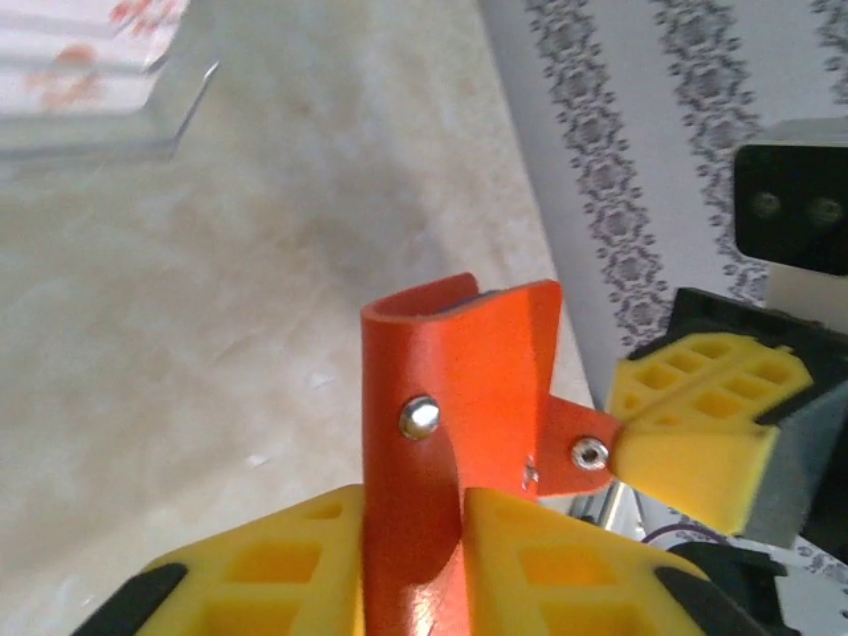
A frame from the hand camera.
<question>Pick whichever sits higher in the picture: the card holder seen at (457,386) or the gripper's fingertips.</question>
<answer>The card holder seen at (457,386) is higher in the picture.</answer>
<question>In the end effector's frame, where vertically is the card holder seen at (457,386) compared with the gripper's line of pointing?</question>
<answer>24 mm up in the tool frame.</answer>
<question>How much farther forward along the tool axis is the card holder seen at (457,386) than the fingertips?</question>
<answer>Approx. 5 mm.</answer>
